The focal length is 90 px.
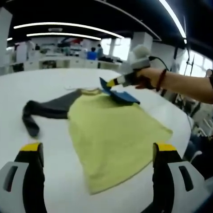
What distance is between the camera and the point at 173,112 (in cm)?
51.0

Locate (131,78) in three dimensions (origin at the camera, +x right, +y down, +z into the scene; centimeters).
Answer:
(8.0, -8.9, 28.6)

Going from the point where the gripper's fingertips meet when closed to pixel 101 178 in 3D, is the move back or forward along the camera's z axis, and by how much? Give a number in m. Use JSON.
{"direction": "forward", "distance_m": 0.027}

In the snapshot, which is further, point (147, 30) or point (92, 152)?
point (147, 30)

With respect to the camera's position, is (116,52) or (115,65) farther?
(116,52)

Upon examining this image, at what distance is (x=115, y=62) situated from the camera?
9.381ft

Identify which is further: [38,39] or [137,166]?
[38,39]

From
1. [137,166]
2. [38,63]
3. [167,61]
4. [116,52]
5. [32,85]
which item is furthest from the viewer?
[116,52]

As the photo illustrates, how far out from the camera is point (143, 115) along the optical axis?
0.392 metres

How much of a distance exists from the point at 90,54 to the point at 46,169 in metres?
2.758

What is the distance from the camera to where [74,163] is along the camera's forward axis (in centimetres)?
17.0

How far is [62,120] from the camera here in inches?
10.68

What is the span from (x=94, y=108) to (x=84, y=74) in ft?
1.814

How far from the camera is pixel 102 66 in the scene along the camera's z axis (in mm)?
3354

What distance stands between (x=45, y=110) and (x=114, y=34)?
19.943ft

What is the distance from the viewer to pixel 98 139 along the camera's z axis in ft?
0.795

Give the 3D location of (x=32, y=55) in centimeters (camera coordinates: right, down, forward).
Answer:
(-162.2, -114.5, 139.0)

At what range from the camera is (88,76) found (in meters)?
0.762

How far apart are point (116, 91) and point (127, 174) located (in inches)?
18.82

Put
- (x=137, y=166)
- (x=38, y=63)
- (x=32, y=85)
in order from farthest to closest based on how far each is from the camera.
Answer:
(x=38, y=63)
(x=32, y=85)
(x=137, y=166)

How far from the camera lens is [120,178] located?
157mm

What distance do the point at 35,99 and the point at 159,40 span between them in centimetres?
568.6

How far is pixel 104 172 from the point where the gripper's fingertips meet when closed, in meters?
0.102

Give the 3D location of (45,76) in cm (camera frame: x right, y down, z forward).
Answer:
(-47.6, -23.5, 59.7)

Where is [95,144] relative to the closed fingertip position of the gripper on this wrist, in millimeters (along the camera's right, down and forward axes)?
(-11, 49, 104)

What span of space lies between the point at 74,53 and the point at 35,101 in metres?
5.541

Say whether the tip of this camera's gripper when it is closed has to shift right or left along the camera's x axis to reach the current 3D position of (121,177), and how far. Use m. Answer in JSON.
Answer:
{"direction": "right", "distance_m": 0.052}
